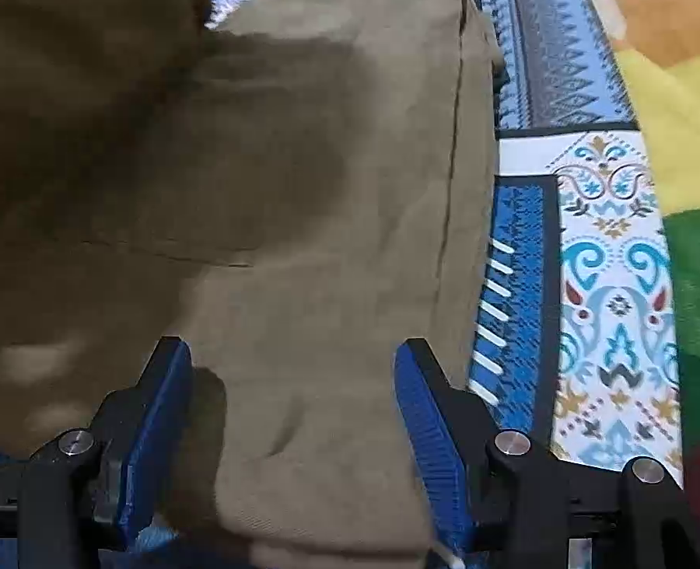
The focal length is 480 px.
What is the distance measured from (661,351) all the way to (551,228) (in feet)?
0.214

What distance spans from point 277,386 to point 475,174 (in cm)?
10.5

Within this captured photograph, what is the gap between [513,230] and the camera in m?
0.179

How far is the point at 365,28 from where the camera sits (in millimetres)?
232

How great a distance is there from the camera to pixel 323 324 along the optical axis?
142 mm

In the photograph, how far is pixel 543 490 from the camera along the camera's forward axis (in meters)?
0.069

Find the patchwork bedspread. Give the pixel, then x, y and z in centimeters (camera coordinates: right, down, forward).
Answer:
[607,277], at (9.3, 0.0, 15.5)

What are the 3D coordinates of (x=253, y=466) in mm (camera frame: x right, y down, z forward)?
(-24, 47, 115)

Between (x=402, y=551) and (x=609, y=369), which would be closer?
(x=402, y=551)

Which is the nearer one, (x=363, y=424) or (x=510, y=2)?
(x=363, y=424)

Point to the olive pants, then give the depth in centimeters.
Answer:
(319,185), 17.1 centimeters

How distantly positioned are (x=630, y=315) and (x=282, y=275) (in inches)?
4.68

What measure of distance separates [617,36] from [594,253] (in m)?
0.175

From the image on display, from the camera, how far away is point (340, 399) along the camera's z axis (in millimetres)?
127

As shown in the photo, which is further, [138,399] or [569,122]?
[569,122]

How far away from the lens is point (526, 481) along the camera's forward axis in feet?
0.233

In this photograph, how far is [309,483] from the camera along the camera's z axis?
11.2cm

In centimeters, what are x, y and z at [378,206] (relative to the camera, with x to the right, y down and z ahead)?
(1.0, -2.7, 16.5)

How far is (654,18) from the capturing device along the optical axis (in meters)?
0.231
